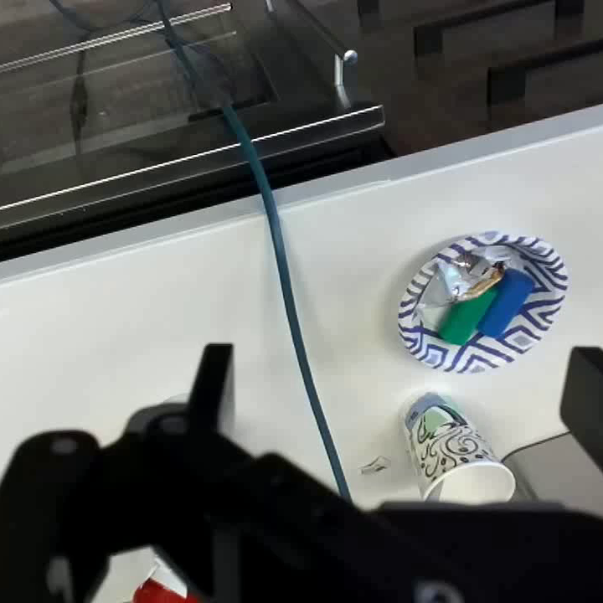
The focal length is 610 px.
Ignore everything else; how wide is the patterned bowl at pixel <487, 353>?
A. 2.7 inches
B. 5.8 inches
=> B
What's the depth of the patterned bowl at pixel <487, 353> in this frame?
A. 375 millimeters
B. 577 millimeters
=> B
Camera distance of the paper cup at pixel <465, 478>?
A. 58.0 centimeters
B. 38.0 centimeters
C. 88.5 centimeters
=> A
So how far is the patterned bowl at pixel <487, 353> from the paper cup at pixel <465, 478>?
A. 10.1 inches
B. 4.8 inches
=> B
